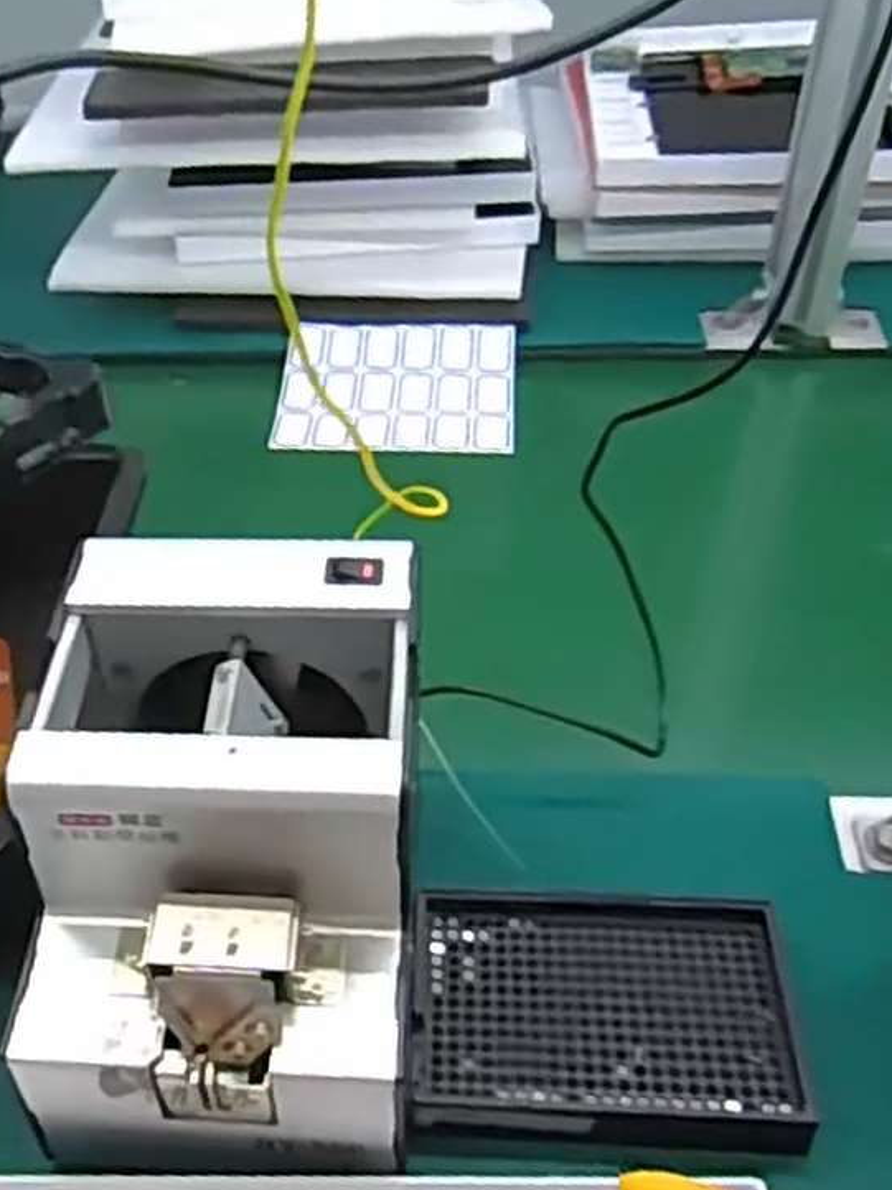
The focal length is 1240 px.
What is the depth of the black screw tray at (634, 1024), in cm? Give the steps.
Endpoints: (408, 1019), (795, 1032)
Real size ≈ 14.2 cm
Size in pixels = √((795 − 408)² + (1032 − 1019)²) = 387 px
Distance from the camera = focal length × real size / size in pixels = 1240 × 14.2 / 387 = 45.5 cm
